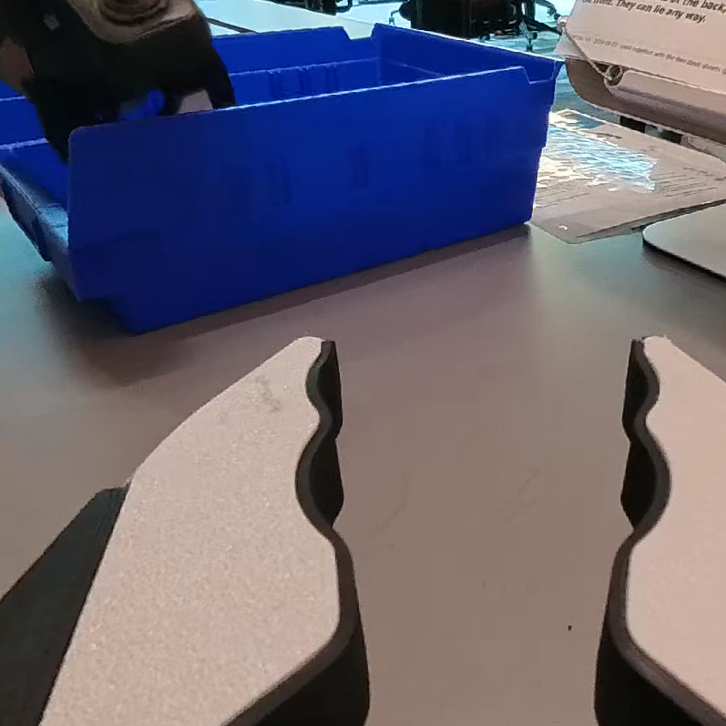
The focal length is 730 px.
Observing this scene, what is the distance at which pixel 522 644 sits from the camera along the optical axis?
0.672ft

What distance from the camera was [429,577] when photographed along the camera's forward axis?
0.760 ft

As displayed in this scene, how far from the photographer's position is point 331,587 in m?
0.079

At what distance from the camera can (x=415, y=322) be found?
379mm

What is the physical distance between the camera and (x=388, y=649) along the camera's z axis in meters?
0.210

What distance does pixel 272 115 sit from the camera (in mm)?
360

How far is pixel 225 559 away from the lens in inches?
3.31

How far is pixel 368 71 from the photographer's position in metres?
0.595
